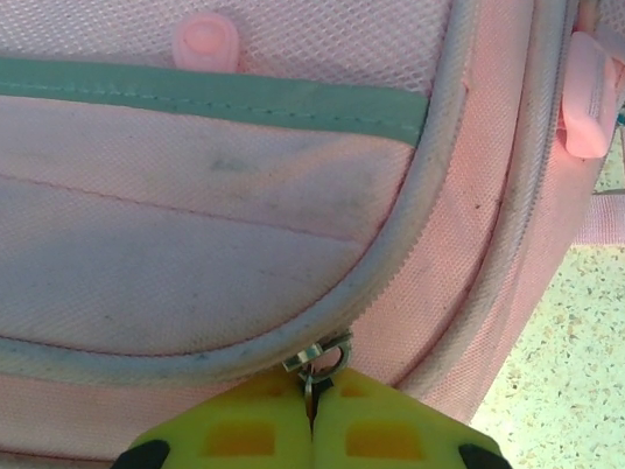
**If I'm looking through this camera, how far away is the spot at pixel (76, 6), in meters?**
0.093 m

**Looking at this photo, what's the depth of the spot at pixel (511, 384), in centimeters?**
22.1 cm

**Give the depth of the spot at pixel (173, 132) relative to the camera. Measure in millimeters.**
89 mm

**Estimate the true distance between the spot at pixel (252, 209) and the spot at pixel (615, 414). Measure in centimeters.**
22.7 cm

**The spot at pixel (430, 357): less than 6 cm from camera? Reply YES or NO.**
NO

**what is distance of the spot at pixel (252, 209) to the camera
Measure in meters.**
0.087 m

